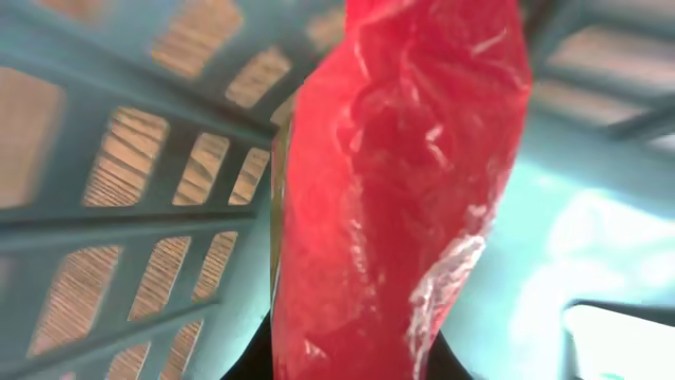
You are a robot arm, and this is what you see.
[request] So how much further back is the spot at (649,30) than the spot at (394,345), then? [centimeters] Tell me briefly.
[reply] by 7.4 centimeters
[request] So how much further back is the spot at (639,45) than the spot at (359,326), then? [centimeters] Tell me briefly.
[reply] by 7.5 centimeters
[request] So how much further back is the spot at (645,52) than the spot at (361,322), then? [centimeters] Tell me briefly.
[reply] by 7.5 centimeters
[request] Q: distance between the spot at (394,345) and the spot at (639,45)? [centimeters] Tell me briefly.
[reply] Best guess: 15.9 centimeters.
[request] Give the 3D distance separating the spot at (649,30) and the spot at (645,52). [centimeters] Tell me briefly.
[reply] I get 0.8 centimeters.
